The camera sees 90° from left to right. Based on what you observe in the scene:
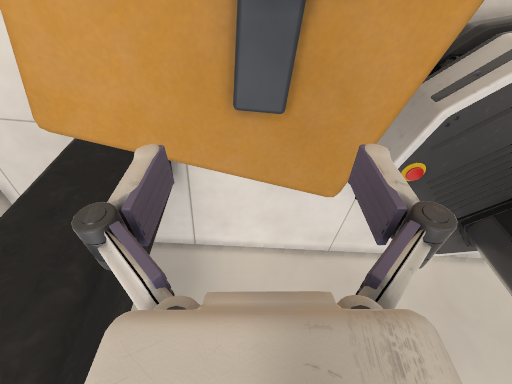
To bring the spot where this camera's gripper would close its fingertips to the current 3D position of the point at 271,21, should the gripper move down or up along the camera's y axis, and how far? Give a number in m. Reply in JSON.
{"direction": "up", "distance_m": 0.112}

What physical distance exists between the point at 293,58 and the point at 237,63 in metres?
0.046

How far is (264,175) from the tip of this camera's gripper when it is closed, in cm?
17.3

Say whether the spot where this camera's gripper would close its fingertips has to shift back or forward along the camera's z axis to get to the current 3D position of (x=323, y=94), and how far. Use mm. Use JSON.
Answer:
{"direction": "forward", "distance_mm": 105}

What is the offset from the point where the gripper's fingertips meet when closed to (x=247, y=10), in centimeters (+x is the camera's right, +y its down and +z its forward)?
(-0.9, -11.7, 5.1)

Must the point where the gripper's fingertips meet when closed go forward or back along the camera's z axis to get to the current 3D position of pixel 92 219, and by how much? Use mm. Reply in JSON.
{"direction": "back", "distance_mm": 46}

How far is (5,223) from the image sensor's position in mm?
436

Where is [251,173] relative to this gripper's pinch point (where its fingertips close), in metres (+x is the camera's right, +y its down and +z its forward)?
(-0.008, -0.007, 0.170)

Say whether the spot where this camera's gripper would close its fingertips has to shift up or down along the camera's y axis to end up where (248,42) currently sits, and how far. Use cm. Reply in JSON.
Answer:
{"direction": "up", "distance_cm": 10.2}

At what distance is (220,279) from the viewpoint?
3.331ft

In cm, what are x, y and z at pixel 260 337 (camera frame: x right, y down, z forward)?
(0.1, 2.9, 5.1)

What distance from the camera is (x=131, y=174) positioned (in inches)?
4.28

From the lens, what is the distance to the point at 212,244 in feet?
3.691

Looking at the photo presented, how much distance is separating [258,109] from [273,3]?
8.1cm

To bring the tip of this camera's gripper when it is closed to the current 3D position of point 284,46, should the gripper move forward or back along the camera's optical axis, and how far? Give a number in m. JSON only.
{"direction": "forward", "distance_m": 0.068}

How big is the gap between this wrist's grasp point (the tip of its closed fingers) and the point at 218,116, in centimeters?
13.9

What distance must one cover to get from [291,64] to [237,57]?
0.148 ft

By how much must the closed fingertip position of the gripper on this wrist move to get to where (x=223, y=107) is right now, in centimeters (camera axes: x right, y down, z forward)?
(-3.4, -6.7, 11.3)

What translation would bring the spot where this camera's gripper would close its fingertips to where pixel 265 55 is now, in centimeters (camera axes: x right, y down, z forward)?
(0.5, -9.5, 7.2)

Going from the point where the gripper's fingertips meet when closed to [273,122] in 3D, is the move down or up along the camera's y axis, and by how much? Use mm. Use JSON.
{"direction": "up", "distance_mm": 55}
